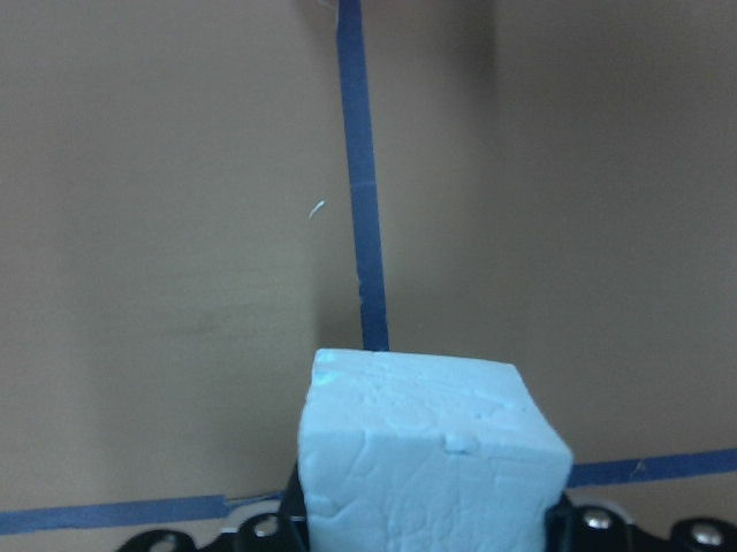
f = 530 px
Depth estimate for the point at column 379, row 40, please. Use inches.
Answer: Around 7.6 in.
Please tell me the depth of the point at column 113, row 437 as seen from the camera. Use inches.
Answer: About 8.2 in.
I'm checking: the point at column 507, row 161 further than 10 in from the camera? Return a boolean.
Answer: false
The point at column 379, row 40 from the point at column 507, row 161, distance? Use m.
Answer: approx 0.064 m
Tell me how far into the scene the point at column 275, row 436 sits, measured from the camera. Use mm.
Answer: Roughly 209 mm.
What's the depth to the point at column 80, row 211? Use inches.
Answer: Estimated at 7.8 in.
